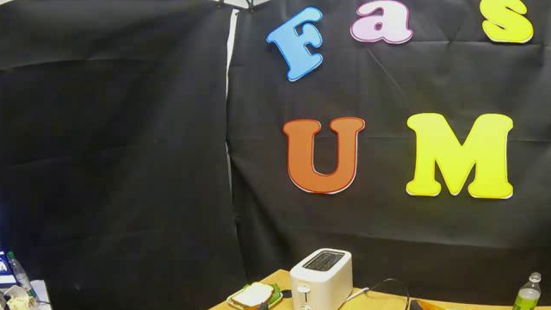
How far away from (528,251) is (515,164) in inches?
12.48

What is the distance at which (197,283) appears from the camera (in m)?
0.975

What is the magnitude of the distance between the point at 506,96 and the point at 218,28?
1.228 m

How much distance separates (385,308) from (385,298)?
5.6 cm

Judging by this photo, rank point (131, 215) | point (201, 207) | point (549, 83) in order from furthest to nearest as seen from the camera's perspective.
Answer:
point (201, 207), point (131, 215), point (549, 83)

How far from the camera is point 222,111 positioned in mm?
1178

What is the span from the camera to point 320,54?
3.240 ft

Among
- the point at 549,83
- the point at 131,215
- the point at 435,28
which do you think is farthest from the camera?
the point at 131,215

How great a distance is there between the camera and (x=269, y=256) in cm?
107.7

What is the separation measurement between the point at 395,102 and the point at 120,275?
3.837 feet

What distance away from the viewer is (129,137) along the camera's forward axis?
91.2cm

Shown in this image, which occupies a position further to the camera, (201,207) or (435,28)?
(201,207)

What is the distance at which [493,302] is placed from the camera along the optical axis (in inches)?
21.61

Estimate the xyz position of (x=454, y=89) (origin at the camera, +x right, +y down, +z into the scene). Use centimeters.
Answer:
(53.2, -25.5, 70.4)

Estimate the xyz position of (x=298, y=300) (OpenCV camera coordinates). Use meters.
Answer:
(0.042, 0.437, 0.642)

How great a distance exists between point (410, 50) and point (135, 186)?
3.538 ft

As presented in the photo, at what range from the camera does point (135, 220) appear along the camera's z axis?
2.900 feet

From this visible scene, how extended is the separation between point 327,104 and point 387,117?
22.7cm

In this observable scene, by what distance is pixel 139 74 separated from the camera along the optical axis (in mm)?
947

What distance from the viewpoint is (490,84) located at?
2.071 feet

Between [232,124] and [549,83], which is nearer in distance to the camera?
[549,83]

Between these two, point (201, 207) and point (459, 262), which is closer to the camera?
point (459, 262)

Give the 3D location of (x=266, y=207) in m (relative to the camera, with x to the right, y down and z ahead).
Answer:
(-0.041, 0.237, 1.086)
